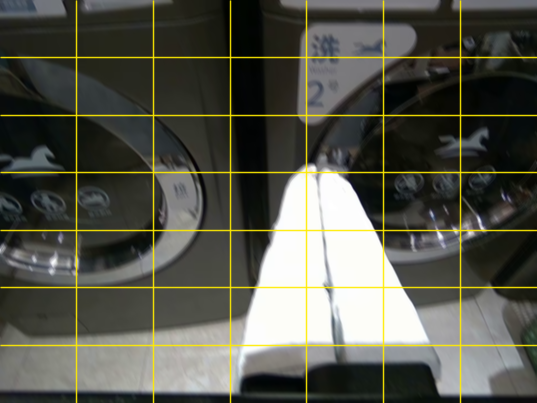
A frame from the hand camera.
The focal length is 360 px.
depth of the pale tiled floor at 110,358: 1024mm.
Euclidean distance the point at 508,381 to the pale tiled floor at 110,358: 1087mm.
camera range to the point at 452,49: 485mm.
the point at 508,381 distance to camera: 956mm.
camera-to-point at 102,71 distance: 486mm.
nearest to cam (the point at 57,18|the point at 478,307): The point at 57,18.
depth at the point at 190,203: 690mm.
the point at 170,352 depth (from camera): 1033mm.
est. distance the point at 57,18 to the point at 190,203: 349mm.
